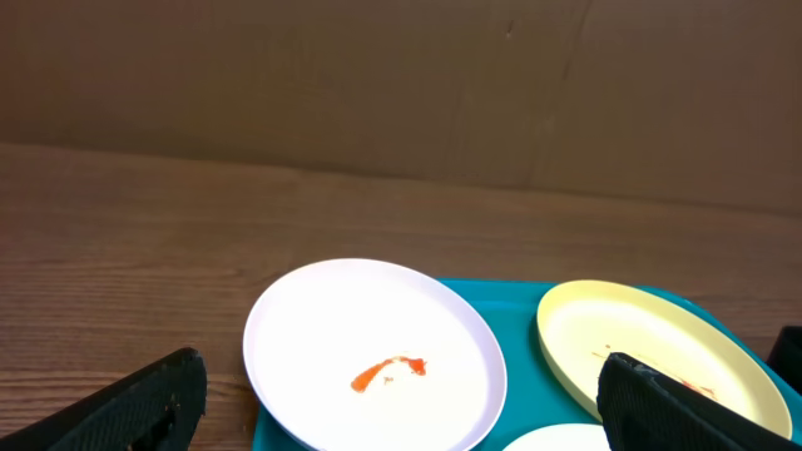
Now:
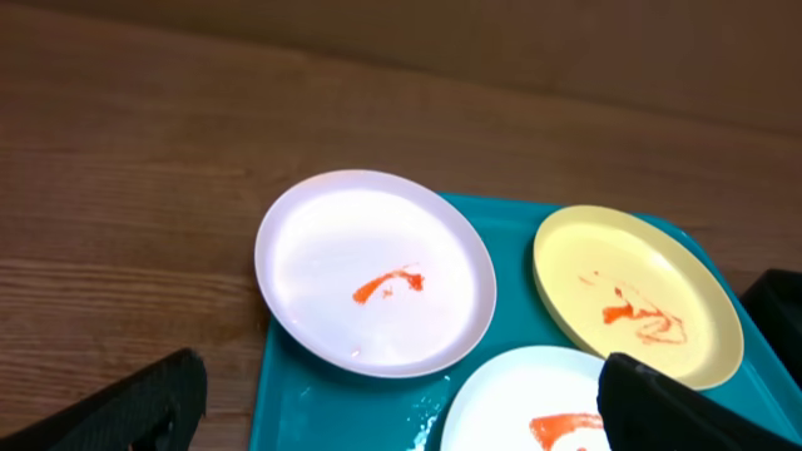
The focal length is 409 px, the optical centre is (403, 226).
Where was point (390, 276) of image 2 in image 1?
[389, 361]
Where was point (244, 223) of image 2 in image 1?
[234, 319]
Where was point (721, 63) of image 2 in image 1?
[676, 151]
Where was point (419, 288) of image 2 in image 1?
[422, 373]
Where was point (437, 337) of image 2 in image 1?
[449, 424]
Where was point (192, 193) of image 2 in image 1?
[179, 293]
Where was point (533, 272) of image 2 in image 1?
[542, 349]
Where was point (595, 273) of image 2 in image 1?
[607, 347]
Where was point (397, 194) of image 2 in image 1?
[392, 279]
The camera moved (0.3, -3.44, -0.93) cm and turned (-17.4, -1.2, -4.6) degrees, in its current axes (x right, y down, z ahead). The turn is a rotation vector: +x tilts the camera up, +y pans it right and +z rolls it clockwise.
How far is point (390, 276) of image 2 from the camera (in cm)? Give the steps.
Same point in image 1: (389, 361)
Lens distortion: small
With the camera's turn undone = (389, 361) rotated by (17.4, 1.2, 4.6) degrees = (393, 231)
Disparity in y = 231 − 276 = -45 px
Pixels from centre = 231 − 226 = 5 px
Depth = (focal length × move down − pixels from centre × move ahead) / disparity = (409 × (-3.44) − 5 × (-0.93)) / (-45) = (-1406.96 − (-4.65)) / (-45) = -1402.31 / (-45) = 31.2 cm
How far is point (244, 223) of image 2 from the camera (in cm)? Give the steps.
Same point in image 1: (234, 319)
Lens distortion: small
With the camera's turn undone = (234, 319) rotated by (17.4, 1.2, 4.6) degrees = (245, 180)
Disparity in y = 180 − 223 = -43 px
Pixels from centre = 180 − 226 = -46 px
Depth = (focal length × move down − pixels from centre × move ahead) / disparity = (409 × (-3.44) − (-46) × (-0.93)) / (-43) = (-1406.96 − 42.78) / (-43) = -1449.74 / (-43) = 33.7 cm
